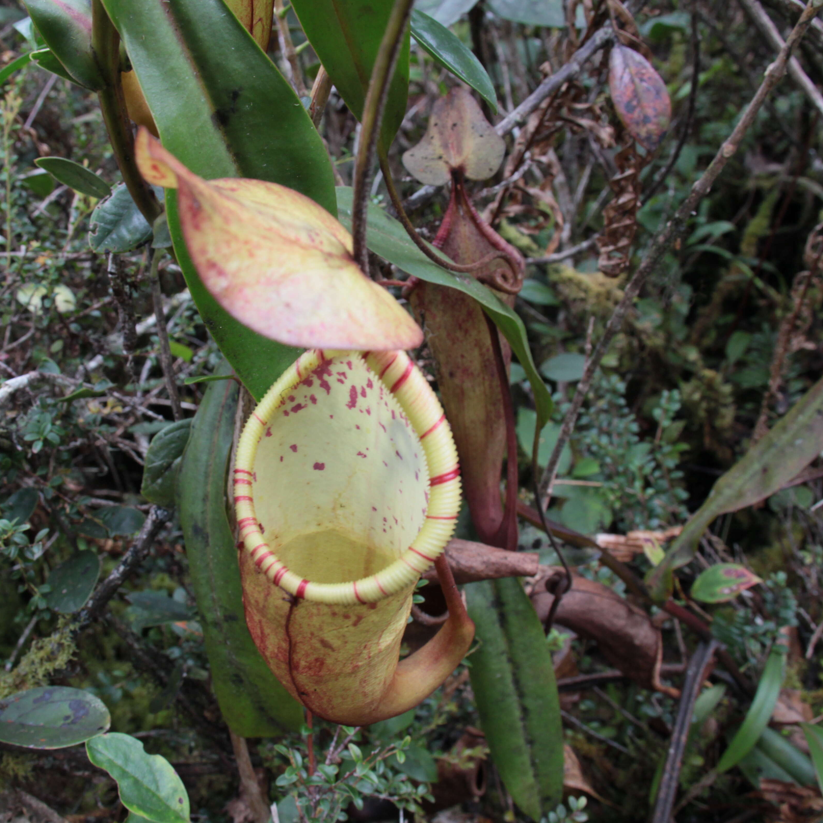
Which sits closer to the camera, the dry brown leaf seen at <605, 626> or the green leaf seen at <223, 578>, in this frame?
the green leaf
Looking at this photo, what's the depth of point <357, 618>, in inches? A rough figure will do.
10 inches
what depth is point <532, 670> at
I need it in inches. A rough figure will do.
15 inches
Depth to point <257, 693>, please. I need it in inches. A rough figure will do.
13 inches
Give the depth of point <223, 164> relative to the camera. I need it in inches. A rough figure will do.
11 inches
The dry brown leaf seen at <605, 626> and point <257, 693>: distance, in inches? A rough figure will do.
8 inches
